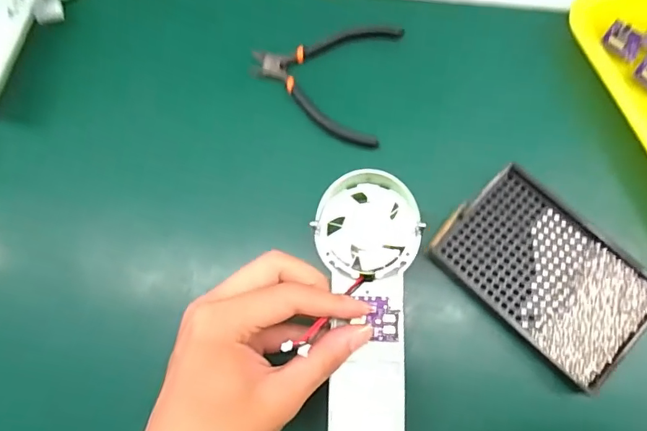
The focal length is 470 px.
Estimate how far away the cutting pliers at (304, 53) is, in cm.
36.5
